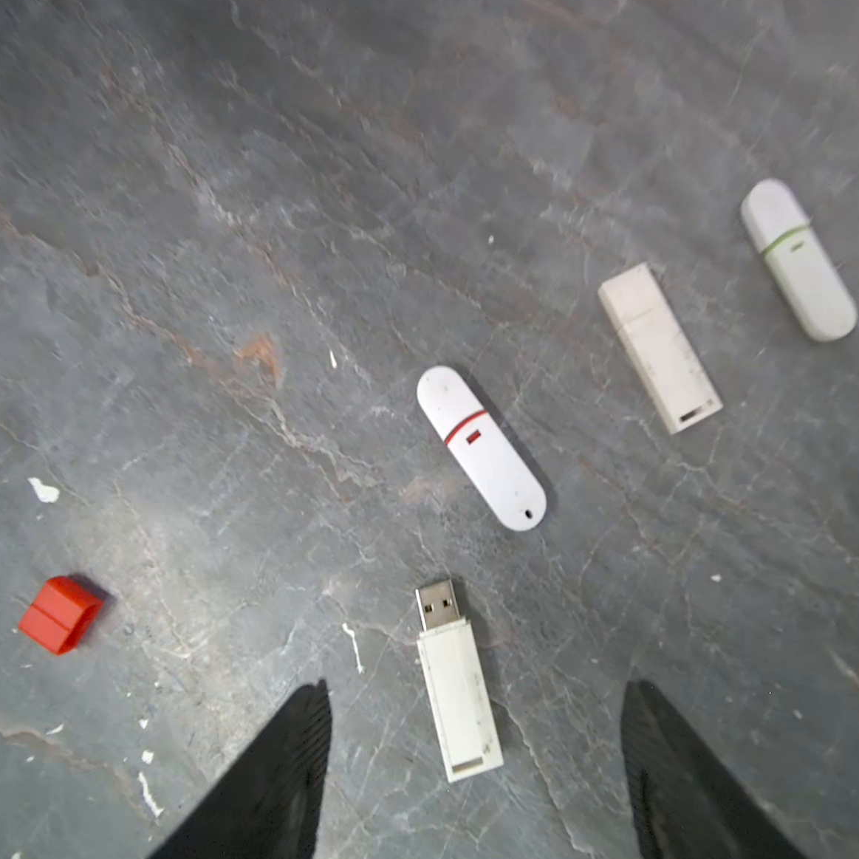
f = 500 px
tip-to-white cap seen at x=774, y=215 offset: 11cm right, 7cm up, 13cm forward
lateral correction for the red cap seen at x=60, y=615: left
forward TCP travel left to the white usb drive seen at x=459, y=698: 4cm
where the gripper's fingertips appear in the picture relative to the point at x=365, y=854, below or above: above
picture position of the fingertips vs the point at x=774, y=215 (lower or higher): lower
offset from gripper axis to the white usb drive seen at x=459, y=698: 1cm left, 5cm down
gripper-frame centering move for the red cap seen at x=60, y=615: 13cm left, 3cm down
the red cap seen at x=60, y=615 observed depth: 16cm
